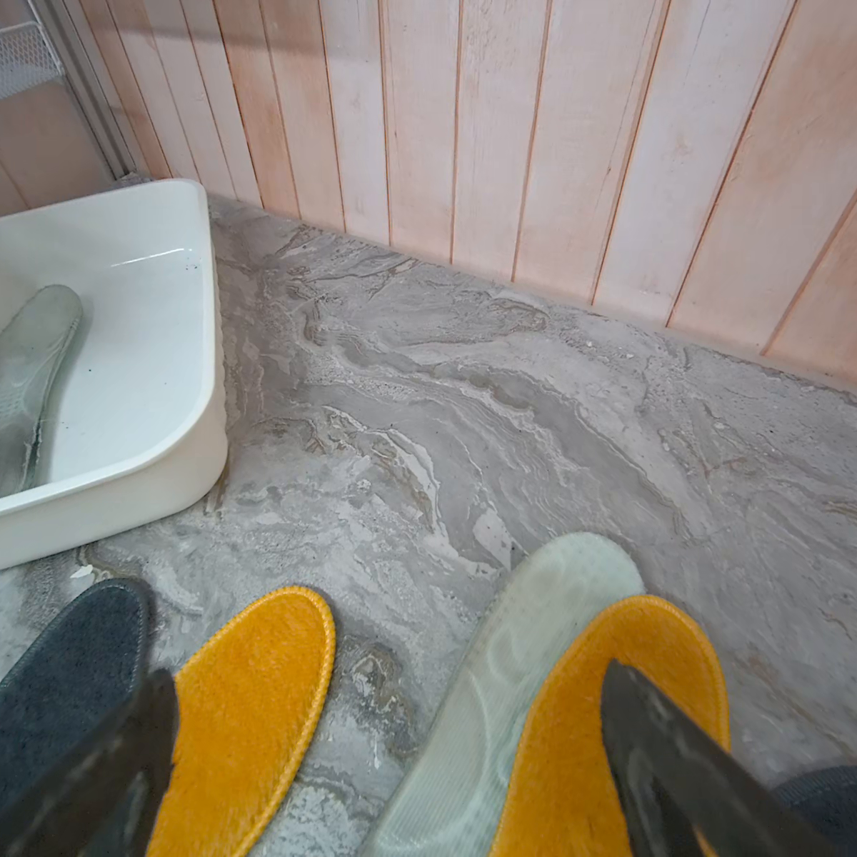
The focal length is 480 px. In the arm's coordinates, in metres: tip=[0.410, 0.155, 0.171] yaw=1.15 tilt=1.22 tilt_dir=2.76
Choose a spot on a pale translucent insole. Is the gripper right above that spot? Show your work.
Pale translucent insole: at (440, 816)
Spot straight below the gripper: (431, 809)
Offset right in the image ≈ 0.003 m
Offset up in the image ≈ -0.002 m
Image right, in the arm's axes = (cos(yaw), sin(yaw)) = (cos(1.15), sin(1.15)) = (0.408, 0.913)
Image up, in the arm's axes = (-sin(yaw), cos(yaw)) = (-0.913, 0.408)
Move = offset right × image right + offset up × image up = 0.003 × (0.408, 0.913) + (-0.002) × (-0.913, 0.408) = (0.003, 0.002) m
New position = tip + move = (0.410, 0.155) + (0.003, 0.002) = (0.413, 0.157) m
Distance to move = √(0.003² + 0.002²) = 0.004 m
Lined up (within 0.02 m)? 0.004 < 0.02, so yes
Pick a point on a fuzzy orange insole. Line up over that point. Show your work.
Fuzzy orange insole: at (563, 816)
Spot straight below the gripper: (431, 809)
Offset right in the image ≈ 0.055 m
Offset up in the image ≈ -0.002 m
Image right, in the arm's axes = (cos(yaw), sin(yaw)) = (cos(1.15), sin(1.15)) = (0.408, 0.913)
Image up, in the arm's axes = (-sin(yaw), cos(yaw)) = (-0.913, 0.408)
Move = offset right × image right + offset up × image up = 0.055 × (0.408, 0.913) + (-0.002) × (-0.913, 0.408) = (0.024, 0.049) m
New position = tip + move = (0.410, 0.155) + (0.024, 0.049) = (0.434, 0.204) m
Distance to move = √(0.024² + 0.049²) = 0.055 m
Lined up before moving (within 0.02 m)? 0.055 ≥ 0.02, so no
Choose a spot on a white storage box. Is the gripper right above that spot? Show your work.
White storage box: at (154, 370)
Spot straight below the gripper: (431, 809)
Offset right in the image ≈ -0.225 m
Offset up in the image ≈ 0.282 m
Image right, in the arm's axes = (cos(yaw), sin(yaw)) = (cos(1.15), sin(1.15)) = (0.408, 0.913)
Image up, in the arm's axes = (-sin(yaw), cos(yaw)) = (-0.913, 0.408)
Move = offset right × image right + offset up × image up = -0.225 × (0.408, 0.913) + 0.282 × (-0.913, 0.408) = (-0.349, -0.090) m
New position = tip + move = (0.410, 0.155) + (-0.349, -0.090) = (0.061, 0.065) m
Distance to move = √((-0.349)² + (-0.090)²) = 0.360 m
Lined up (within 0.02 m)? 0.360 ≥ 0.02, so no
